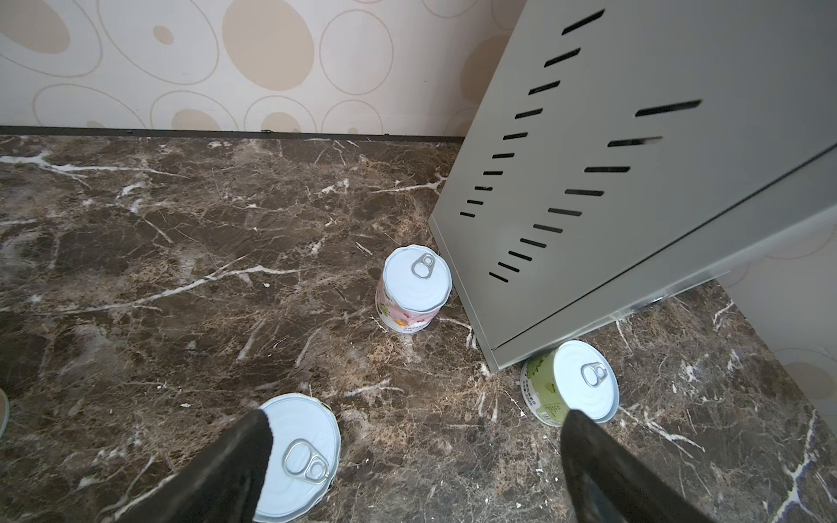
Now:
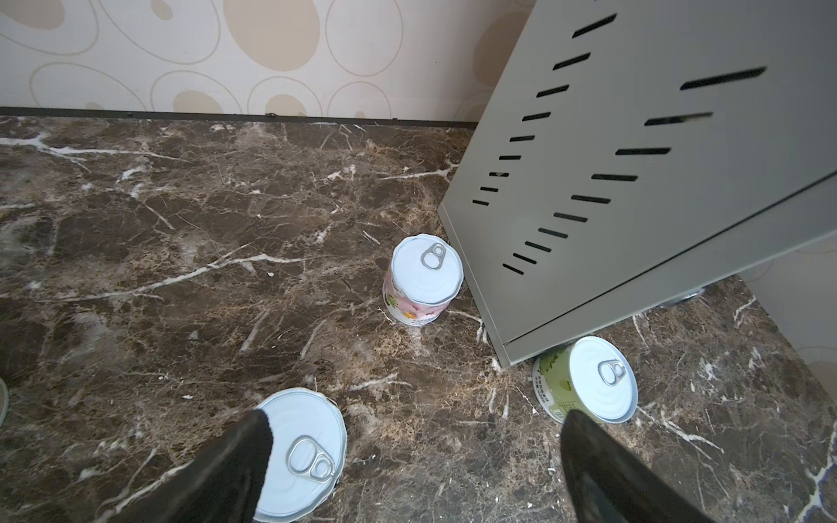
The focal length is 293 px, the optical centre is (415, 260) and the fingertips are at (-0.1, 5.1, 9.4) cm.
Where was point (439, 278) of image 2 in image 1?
[429, 286]
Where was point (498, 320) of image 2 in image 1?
[486, 327]
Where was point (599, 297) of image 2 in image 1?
[576, 302]
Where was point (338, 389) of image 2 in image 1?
[332, 396]
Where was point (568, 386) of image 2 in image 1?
[553, 388]
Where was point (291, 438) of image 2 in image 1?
[287, 441]
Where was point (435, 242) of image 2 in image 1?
[425, 252]
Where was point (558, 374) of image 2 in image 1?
[544, 377]
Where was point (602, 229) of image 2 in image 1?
[580, 237]
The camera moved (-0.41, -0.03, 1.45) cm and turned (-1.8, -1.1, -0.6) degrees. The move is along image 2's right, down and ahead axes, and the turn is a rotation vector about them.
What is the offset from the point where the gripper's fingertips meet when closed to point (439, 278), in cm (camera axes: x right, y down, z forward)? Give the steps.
Same point in image 1: (429, 286)
Lens distortion: small
With the camera's turn undone = (429, 286) rotated by (1.8, 1.1, 0.6) degrees = (434, 277)
Disparity in x = 434 - 439 = -5 px, too small to triangulate
Depth ≈ 29.1 cm
Right of the camera ≈ 2.4 cm
Down from the camera ≈ 1.6 cm
Offset = (right, down, depth) - fingertips = (2.4, 1.6, 29.1) - (-0.1, 5.1, 9.4) = (2.5, -3.5, 19.7) cm
Between the fingers? no
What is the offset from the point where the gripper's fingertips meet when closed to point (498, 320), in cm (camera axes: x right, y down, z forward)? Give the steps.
Same point in image 1: (486, 327)
Lens distortion: small
With the camera's turn undone = (486, 327) rotated by (1.8, 1.1, 0.6) degrees = (491, 318)
Disparity in x = 491 - 498 = -7 px, too small to triangulate
Depth ≈ 31.9 cm
Right of the camera ≈ 9.1 cm
Down from the camera ≈ 6.1 cm
Offset = (right, down, depth) - fingertips = (9.1, 6.1, 31.9) - (-0.1, 5.1, 9.4) = (9.2, 1.0, 22.5) cm
Between the fingers? no
